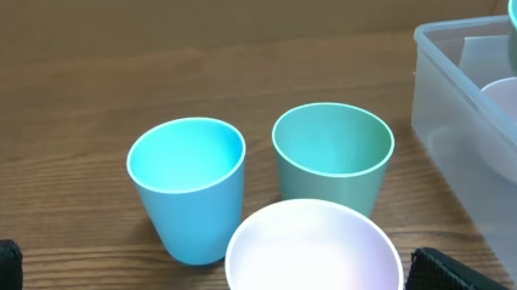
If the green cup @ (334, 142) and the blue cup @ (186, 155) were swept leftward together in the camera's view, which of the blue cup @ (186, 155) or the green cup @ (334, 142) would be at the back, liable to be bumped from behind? The green cup.
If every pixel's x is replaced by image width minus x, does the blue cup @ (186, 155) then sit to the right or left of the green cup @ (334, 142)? Right.
